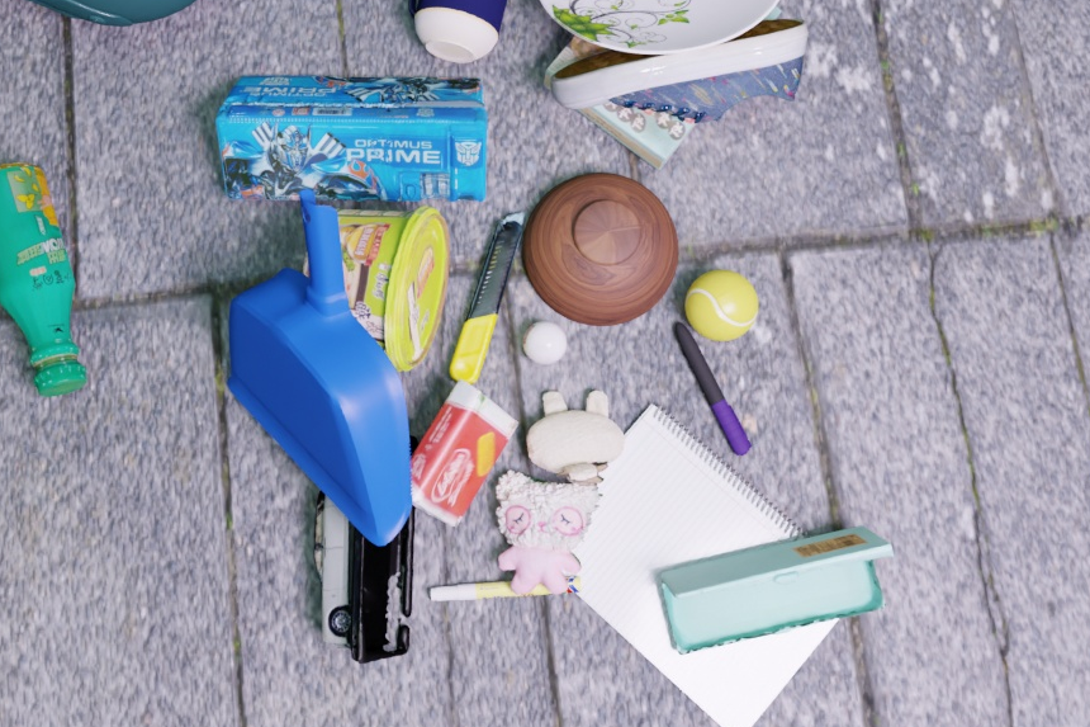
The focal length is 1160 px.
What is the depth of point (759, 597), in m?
0.942
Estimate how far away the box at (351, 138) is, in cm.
110.3
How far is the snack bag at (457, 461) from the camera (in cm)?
102.2
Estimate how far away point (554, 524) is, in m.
0.996
